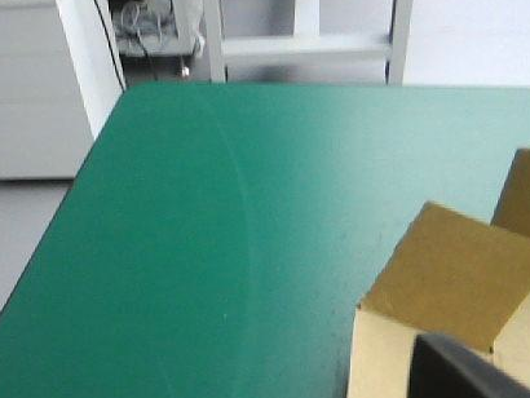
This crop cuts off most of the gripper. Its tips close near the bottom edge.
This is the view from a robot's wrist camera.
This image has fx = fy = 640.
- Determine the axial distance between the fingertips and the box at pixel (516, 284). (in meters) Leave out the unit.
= 0.255
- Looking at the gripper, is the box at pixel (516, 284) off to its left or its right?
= right
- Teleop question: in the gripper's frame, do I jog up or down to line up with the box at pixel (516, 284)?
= down
